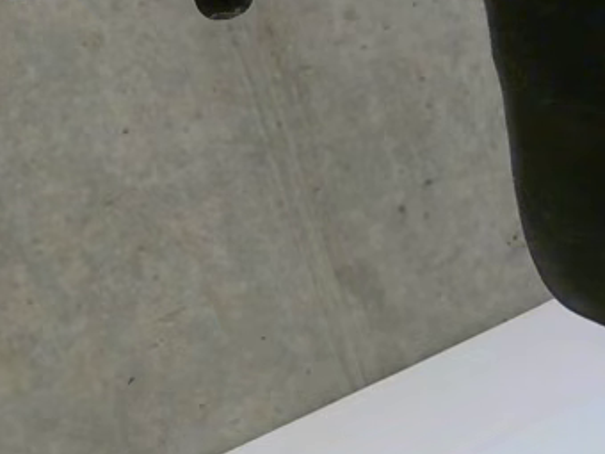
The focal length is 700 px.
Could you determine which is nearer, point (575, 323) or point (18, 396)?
point (18, 396)

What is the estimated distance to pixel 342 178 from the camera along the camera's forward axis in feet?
2.277

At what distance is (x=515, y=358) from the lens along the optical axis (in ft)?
2.278

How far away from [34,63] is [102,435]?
1.120 ft

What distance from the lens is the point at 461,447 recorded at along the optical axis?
59.2 centimetres

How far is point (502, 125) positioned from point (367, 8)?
0.190 meters

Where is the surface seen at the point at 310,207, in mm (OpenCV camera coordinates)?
(6, -20, 685)

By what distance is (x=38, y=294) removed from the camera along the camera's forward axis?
603 millimetres

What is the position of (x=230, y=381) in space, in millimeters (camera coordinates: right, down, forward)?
(-70, 146, 673)

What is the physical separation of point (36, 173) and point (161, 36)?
0.550ft

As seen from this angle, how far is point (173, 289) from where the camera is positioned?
645 millimetres

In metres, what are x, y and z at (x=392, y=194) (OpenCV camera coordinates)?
(0.088, -0.033, 0.715)

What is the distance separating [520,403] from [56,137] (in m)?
0.458

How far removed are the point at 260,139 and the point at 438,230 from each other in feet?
0.689

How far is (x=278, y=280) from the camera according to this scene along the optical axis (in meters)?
0.681

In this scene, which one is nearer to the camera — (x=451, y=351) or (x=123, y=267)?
(x=123, y=267)

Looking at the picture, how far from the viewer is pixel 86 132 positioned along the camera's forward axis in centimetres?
60.3

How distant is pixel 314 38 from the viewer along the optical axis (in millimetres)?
670

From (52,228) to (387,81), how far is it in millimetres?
353

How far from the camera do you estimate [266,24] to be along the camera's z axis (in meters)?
0.652

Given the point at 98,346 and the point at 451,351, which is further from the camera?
the point at 451,351
